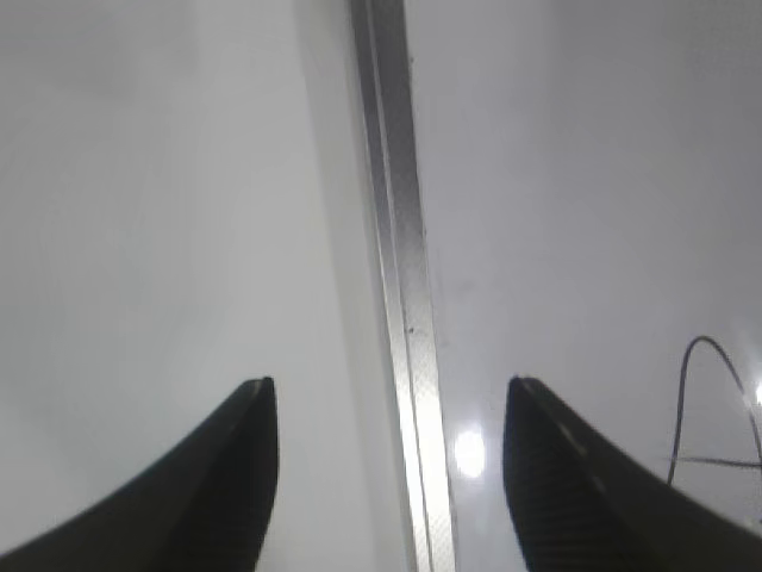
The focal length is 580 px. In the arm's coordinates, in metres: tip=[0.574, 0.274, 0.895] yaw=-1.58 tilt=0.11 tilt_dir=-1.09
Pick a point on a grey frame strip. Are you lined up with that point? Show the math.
Grey frame strip: pixel (419, 366)
Going straight down, the gripper lands at: (363, 272)
Offset right in the picture ≈ 0.023 m
Offset up in the picture ≈ -0.041 m
Picture right, in the arm's axes = (cos(yaw), sin(yaw)) = (cos(-1.58), sin(-1.58)) = (-0.009, -1.000)
Picture up, in the arm's axes = (-sin(yaw), cos(yaw)) = (1.000, -0.009)
Move = offset right × picture right + offset up × picture up = 0.023 × (-0.009, -1.000) + (-0.041) × (1.000, -0.009) = (-0.041, -0.023) m
New position = tip + move = (0.574, 0.274) + (-0.041, -0.023) = (0.533, 0.251) m
Distance to move = √((-0.041)² + (-0.023)²) = 0.047 m
Lined up (within 0.02 m)? 0.047 ≥ 0.02, so no
